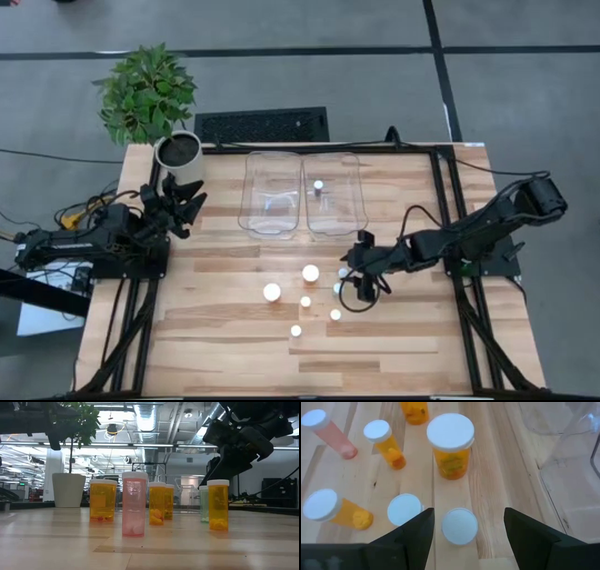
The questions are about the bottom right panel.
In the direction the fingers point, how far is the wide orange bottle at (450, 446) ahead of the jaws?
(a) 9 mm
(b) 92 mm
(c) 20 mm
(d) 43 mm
d
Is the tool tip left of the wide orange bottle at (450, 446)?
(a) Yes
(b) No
b
